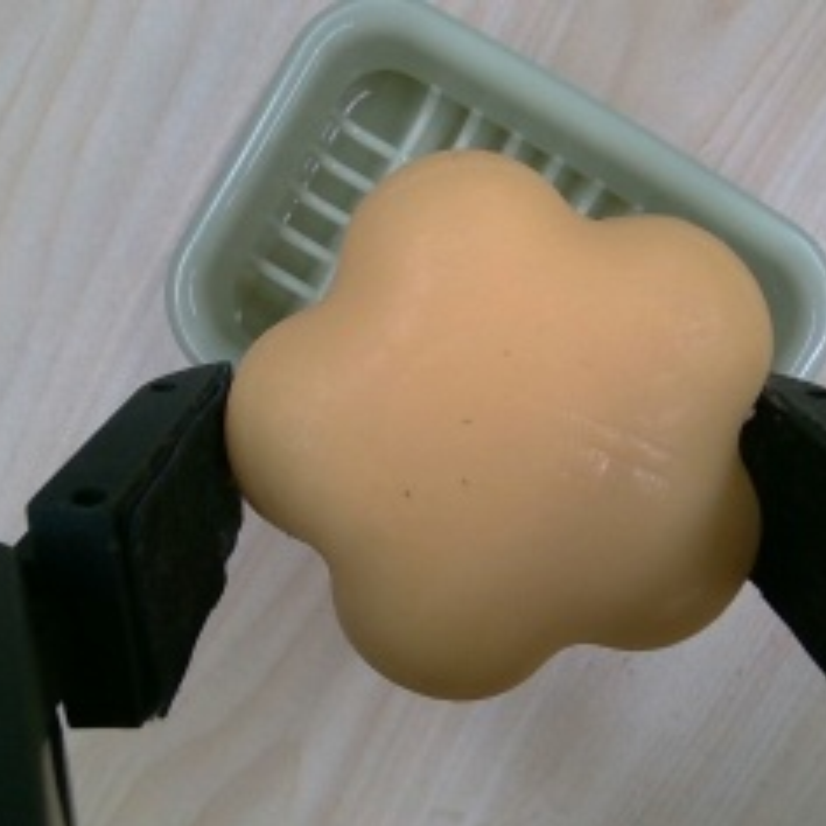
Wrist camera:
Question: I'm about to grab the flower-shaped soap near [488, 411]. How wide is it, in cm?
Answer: 5.9 cm.

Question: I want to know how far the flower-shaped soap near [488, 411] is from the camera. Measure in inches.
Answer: 2.9 in.

